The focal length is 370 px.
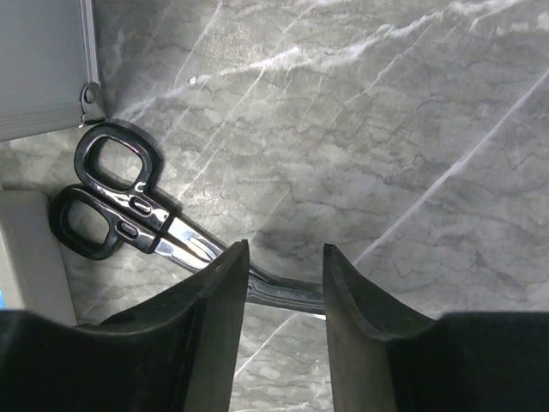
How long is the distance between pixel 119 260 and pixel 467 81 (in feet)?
0.542

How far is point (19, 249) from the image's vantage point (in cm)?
14.5

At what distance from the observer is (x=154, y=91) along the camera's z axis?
148 mm

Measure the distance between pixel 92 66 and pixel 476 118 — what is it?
144mm

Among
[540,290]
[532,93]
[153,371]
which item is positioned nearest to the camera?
[153,371]

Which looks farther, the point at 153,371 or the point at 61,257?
the point at 61,257

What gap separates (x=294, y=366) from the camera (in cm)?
18.3

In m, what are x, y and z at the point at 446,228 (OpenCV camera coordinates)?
(0.071, 0.009, 0.149)

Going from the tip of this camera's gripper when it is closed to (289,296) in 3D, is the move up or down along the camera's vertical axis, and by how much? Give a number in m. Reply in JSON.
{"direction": "down", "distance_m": 0.023}

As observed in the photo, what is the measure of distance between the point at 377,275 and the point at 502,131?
7.6cm

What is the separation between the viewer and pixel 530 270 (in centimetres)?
15.0

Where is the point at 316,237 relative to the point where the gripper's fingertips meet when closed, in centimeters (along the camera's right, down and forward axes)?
(1.4, -0.5, 0.9)

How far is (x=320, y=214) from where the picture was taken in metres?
0.155

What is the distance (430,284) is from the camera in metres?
0.158

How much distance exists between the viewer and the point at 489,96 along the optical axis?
13.0 centimetres

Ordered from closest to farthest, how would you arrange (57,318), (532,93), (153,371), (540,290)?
1. (153,371)
2. (532,93)
3. (540,290)
4. (57,318)

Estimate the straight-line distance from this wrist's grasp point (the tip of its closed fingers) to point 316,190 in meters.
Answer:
0.028

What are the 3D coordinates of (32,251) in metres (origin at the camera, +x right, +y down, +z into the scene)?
(-0.097, 0.018, 0.154)

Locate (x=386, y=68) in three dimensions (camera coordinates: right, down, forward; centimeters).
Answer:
(4.1, -5.0, 13.3)

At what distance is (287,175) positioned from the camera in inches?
5.97

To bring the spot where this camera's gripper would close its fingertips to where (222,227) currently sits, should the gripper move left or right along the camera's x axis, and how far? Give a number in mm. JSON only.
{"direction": "left", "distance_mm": 26}

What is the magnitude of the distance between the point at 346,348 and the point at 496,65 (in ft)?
0.375

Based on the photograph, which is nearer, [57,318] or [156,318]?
[156,318]

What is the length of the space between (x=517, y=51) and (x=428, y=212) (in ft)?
0.216

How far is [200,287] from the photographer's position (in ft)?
0.316

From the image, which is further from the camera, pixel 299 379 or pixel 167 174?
pixel 299 379

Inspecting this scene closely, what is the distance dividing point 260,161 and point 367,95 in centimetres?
4.9
